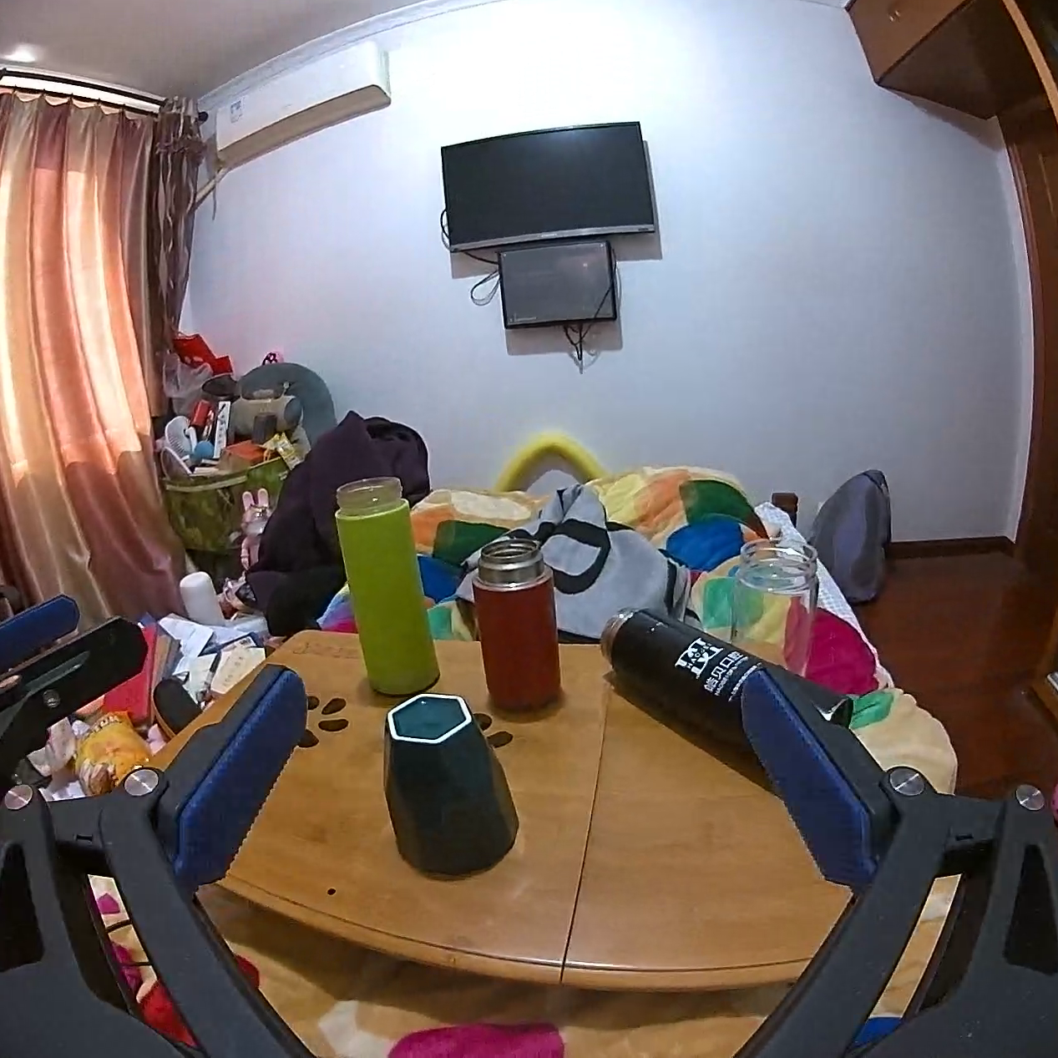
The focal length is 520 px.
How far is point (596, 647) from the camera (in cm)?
48.0
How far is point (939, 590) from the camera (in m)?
1.541
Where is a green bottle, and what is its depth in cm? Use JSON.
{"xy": [372, 517], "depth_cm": 38.6}
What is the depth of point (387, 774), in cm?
24.6
